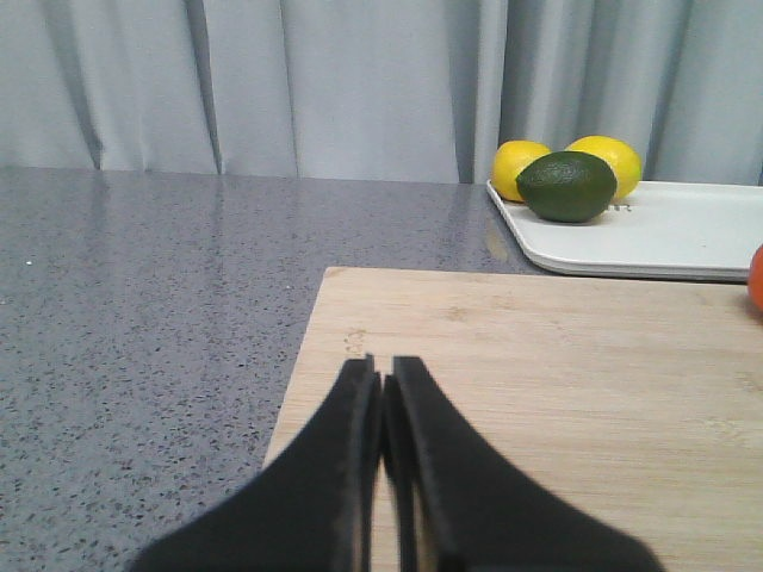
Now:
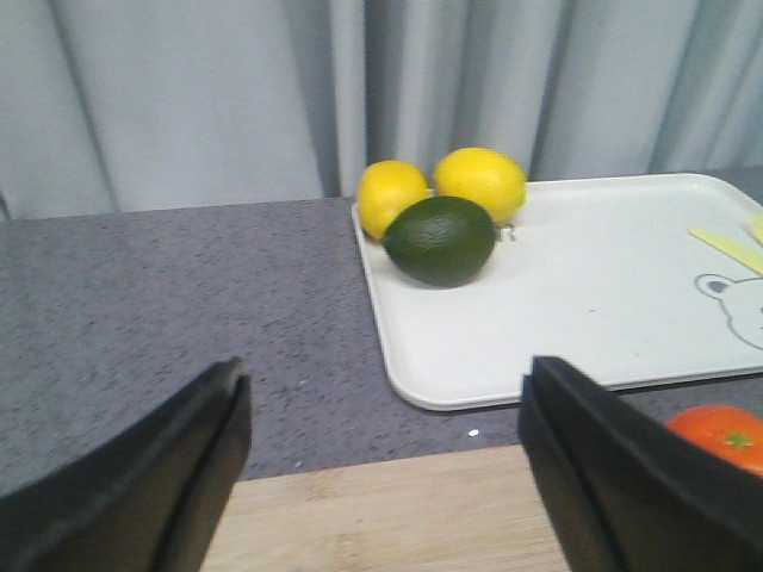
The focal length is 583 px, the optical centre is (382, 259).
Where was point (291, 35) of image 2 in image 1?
[451, 45]
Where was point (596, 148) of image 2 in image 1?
[705, 164]
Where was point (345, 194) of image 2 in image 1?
[478, 182]
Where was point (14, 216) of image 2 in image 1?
[225, 172]
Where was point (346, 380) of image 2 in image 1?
[487, 257]
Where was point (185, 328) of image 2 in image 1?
[357, 227]
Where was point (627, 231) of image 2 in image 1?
[736, 213]
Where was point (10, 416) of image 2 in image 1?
[237, 248]
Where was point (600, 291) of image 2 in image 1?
[710, 236]
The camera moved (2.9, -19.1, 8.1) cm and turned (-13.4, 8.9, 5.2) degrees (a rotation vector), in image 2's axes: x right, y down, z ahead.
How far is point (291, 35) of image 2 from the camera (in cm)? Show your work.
Match in image 1: (451, 45)
Lens distortion: small
With the camera's turn undone = (451, 45) rotated by (13.4, -8.9, -5.2) degrees = (334, -128)
Shift in y = -128 − 35 = -163 px
Pixels from centre = -128 − 259 = -387 px
Depth = (focal length × move down − pixels from centre × move ahead) ÷ shift = (583 × (-19.1) − (-387) × 8.1) ÷ (-163) = (-11135.3 − (-3134.7)) ÷ (-163) = -8000.6 ÷ (-163) = 49.1 cm
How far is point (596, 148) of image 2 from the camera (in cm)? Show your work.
Match in image 1: (705, 164)
Lens distortion: small
With the camera's turn undone = (705, 164) rotated by (13.4, -8.9, -5.2) degrees = (597, 2)
Shift in y = 2 − 148 = -146 px
Pixels from centre = 2 − 259 = -257 px
Depth = (focal length × move down − pixels from centre × move ahead) ÷ shift = (583 × (-19.1) − (-257) × 8.1) ÷ (-146) = (-11135.3 − (-2081.7)) ÷ (-146) = -9053.6 ÷ (-146) = 62.0 cm
